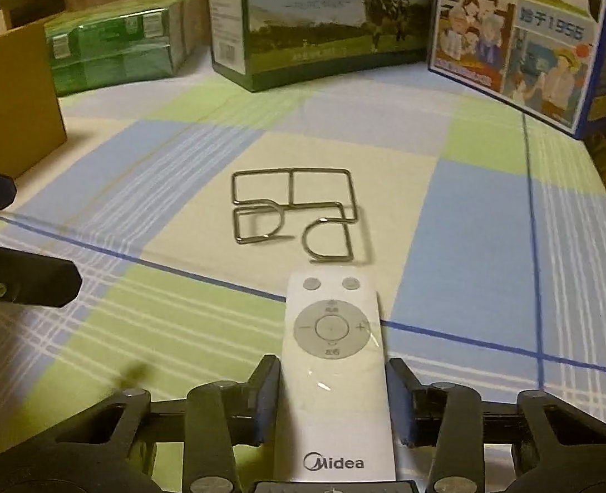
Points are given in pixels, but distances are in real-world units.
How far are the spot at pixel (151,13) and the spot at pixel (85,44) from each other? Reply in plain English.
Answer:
The spot at pixel (151,13) and the spot at pixel (85,44) sit about 0.098m from each other.
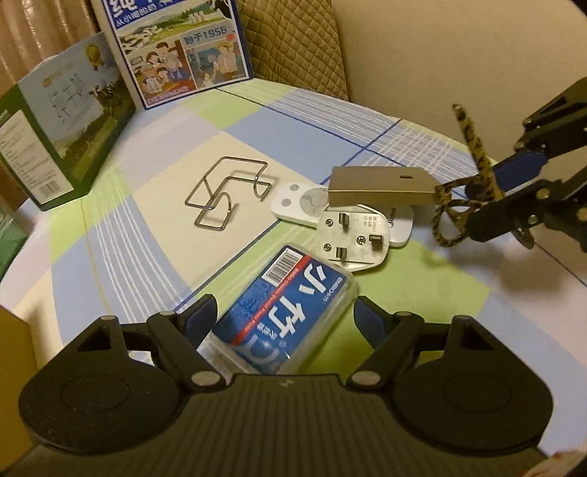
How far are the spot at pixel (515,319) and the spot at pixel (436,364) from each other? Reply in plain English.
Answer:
The spot at pixel (515,319) and the spot at pixel (436,364) sit about 0.154m from each other.
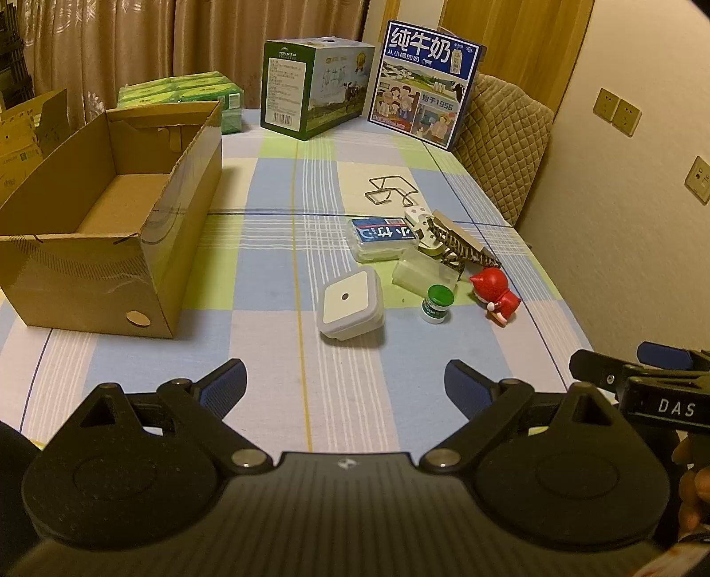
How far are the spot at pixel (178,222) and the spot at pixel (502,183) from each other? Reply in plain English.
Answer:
The spot at pixel (178,222) and the spot at pixel (502,183) sit about 0.948m from each other.
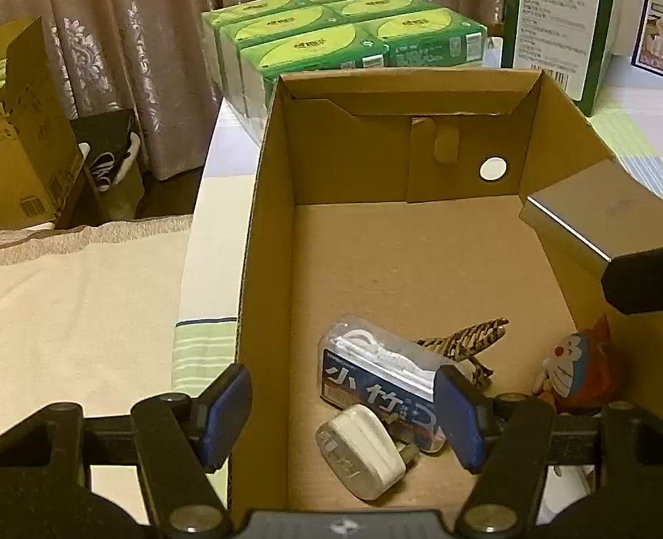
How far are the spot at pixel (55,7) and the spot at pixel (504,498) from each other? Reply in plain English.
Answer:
The spot at pixel (55,7) and the spot at pixel (504,498) sit about 1.697m from each other.
